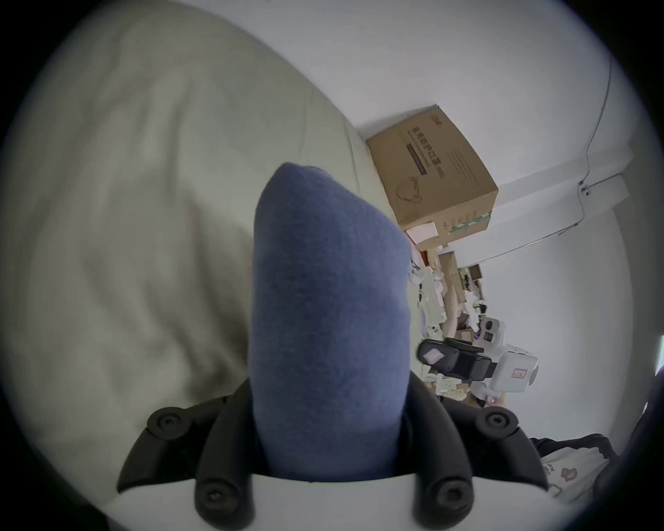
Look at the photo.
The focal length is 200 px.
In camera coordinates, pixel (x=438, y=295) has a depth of 90.7 cm.
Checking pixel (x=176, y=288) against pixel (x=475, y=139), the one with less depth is pixel (x=176, y=288).
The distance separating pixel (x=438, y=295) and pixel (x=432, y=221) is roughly 37.6 cm.
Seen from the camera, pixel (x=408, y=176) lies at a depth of 83.6 cm.
